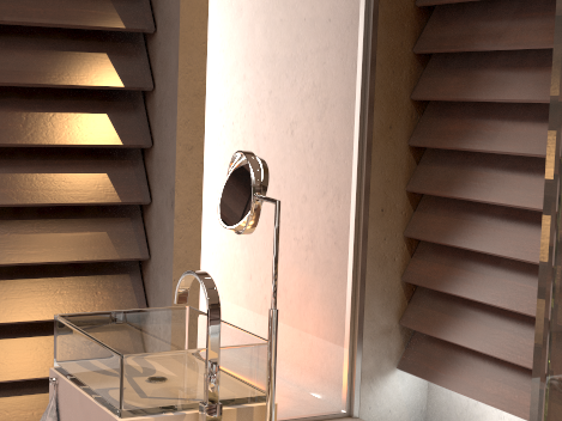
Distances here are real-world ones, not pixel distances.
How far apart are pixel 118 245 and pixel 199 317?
1.10m

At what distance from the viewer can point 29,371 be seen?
11.1 ft

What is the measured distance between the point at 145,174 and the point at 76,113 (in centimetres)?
33

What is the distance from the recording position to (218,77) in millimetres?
4004

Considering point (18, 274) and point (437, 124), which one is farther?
point (437, 124)

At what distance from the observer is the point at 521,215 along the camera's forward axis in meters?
3.99

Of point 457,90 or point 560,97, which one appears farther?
point 457,90

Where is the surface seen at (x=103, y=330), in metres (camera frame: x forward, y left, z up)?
(2.42, 0.41, -0.28)

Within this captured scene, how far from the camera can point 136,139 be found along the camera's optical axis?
349 cm

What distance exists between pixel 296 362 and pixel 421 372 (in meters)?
0.52

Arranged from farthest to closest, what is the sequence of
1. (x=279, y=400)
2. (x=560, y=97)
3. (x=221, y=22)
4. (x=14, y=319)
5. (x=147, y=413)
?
(x=279, y=400) → (x=221, y=22) → (x=14, y=319) → (x=147, y=413) → (x=560, y=97)

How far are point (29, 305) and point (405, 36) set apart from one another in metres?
1.94

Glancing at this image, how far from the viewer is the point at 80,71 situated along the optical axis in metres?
3.38

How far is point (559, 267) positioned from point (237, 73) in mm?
3102

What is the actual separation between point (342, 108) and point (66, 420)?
230 centimetres

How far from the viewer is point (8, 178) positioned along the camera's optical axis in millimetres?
3316

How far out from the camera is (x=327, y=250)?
14.2ft

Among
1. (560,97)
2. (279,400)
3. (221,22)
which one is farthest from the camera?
(279,400)

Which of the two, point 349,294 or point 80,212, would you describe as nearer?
point 80,212

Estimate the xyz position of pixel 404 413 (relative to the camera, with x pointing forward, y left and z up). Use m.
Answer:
(4.59, -0.52, -0.87)

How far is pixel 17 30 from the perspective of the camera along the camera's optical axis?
131 inches

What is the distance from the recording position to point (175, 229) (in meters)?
3.40

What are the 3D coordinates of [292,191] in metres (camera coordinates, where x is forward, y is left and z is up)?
(4.23, -0.05, 0.07)
